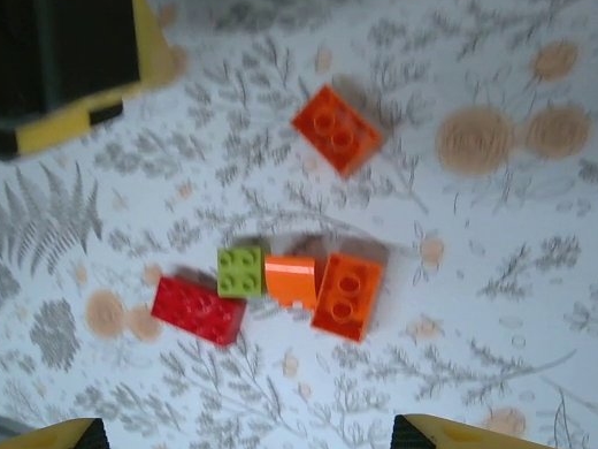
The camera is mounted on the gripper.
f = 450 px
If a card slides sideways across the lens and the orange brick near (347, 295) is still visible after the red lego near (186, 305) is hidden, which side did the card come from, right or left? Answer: left
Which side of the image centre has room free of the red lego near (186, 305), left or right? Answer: right
